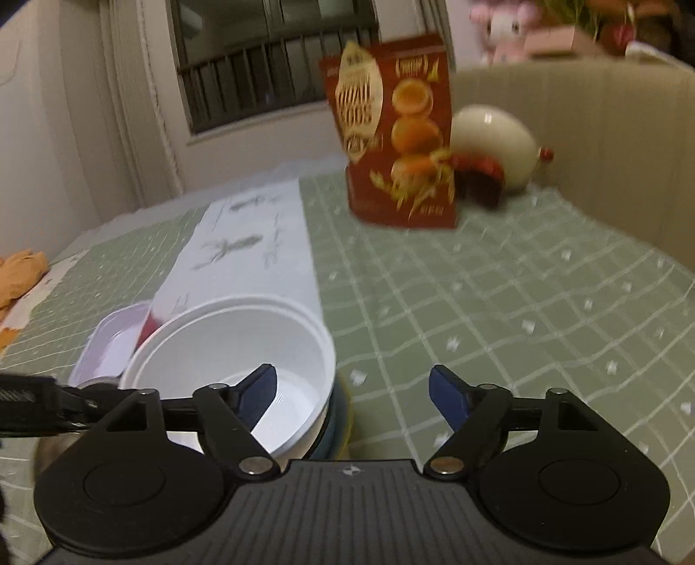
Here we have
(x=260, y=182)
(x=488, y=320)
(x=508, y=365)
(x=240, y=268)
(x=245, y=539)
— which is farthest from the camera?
(x=260, y=182)

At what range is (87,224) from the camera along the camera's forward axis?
54.68 inches

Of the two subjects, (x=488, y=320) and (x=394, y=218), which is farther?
(x=394, y=218)

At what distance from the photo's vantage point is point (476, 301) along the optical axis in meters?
0.358

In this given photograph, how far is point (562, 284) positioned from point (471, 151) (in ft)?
1.111

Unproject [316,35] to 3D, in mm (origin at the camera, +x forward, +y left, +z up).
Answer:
(1657, 240, 1741)

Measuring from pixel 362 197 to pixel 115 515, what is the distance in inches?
24.09

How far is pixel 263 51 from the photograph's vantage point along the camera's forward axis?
5.464ft

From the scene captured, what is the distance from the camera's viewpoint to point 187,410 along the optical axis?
8.2cm

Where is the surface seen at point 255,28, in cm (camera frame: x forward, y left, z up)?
(155.1, 64.6, 178.3)

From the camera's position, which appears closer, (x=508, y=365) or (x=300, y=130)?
(x=508, y=365)

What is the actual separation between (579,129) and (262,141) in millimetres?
1946

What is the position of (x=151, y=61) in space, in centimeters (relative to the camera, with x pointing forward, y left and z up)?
(146.9, 138.4, 161.4)

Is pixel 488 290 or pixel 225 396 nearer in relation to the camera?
pixel 225 396

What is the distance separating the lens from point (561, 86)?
0.470m

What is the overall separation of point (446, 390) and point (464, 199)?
22.85 inches

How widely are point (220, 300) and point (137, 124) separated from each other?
2.296 metres

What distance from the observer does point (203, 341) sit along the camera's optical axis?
0.219m

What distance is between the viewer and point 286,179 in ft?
3.289

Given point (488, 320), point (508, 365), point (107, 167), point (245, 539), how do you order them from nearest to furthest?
point (245, 539) → point (508, 365) → point (488, 320) → point (107, 167)

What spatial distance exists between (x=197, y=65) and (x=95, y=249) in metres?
1.601

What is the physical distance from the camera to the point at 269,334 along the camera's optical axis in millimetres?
206

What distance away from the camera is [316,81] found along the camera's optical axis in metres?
1.848
